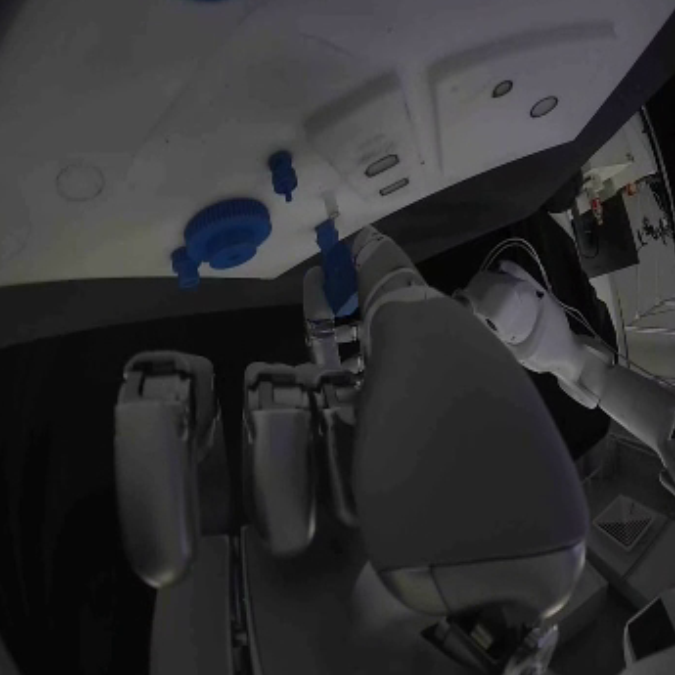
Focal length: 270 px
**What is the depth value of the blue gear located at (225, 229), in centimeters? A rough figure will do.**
Roughly 16 centimeters.

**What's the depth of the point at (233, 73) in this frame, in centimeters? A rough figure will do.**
Roughly 8 centimeters.

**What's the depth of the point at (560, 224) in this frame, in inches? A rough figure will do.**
That's 40 inches.

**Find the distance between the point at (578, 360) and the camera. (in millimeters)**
About 360 millimeters from the camera.

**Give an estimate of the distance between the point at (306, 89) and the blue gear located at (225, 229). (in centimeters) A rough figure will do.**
It's about 9 centimeters.

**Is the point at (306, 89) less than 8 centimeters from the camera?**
No.

